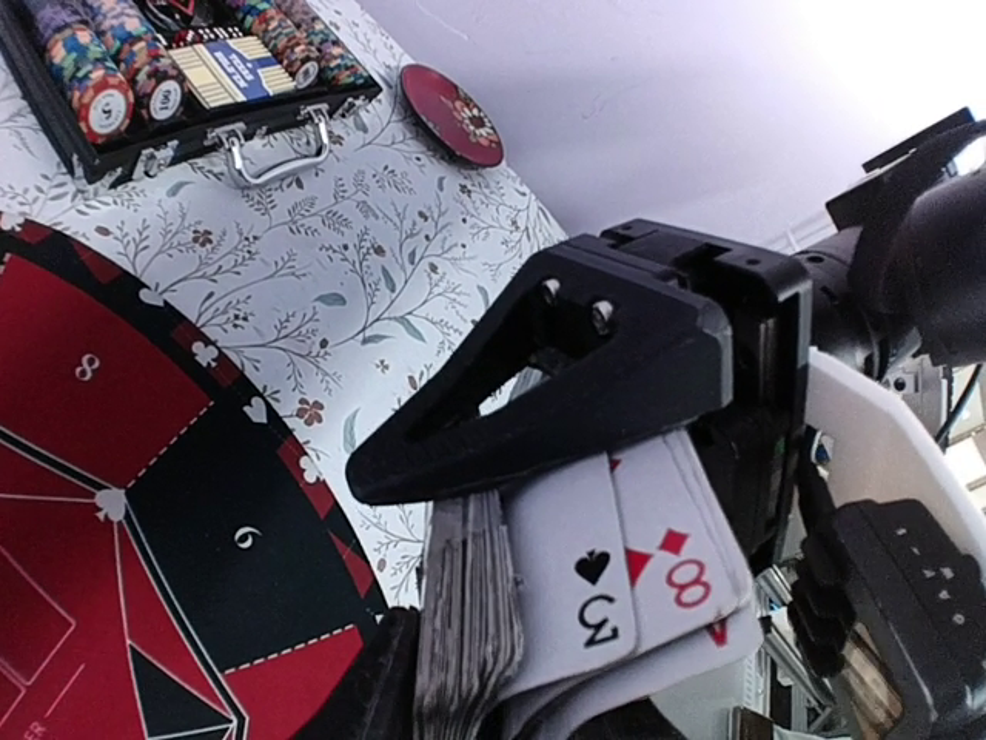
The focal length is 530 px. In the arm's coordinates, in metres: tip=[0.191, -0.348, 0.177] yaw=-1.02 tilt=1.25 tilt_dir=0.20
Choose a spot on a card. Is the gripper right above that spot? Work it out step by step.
Card: at (563, 517)
Spot straight below the gripper: (490, 629)
Offset right in the picture: about -0.006 m (measured parallel to the ground, though from here the point appears right of the landing spot)
Offset up in the picture: about 0.017 m
Picture right, in the arm's axes = (cos(yaw), sin(yaw)) = (cos(-1.02), sin(-1.02)) = (0.523, -0.852)
Picture up, in the arm's axes = (-sin(yaw), cos(yaw)) = (0.852, 0.523)
Move = offset right * picture right + offset up * picture up = -0.006 * (0.523, -0.852) + 0.017 * (0.852, 0.523) = (0.011, 0.014) m
Target = tip + move = (0.191, -0.348) + (0.011, 0.014) = (0.202, -0.334) m
Length of the move = sqrt(0.011^2 + 0.014^2) = 0.018 m
Lined up (within 0.02 m)? 0.018 < 0.02, so yes
